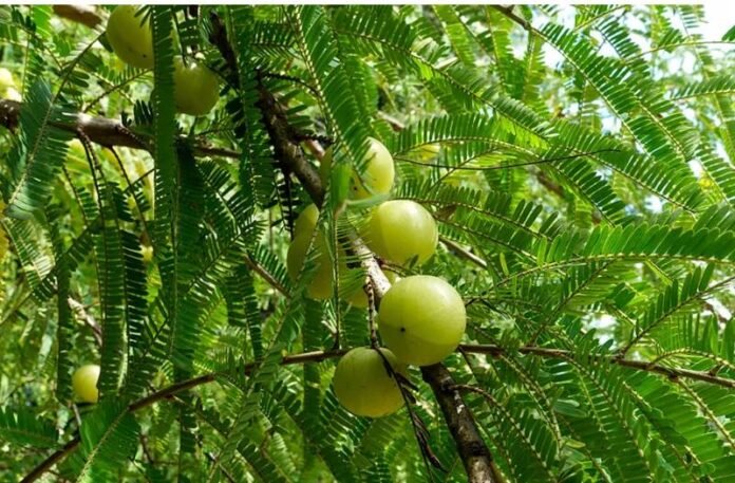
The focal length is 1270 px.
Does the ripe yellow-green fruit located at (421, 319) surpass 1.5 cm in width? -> Yes.
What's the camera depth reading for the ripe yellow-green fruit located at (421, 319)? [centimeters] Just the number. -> 43.3
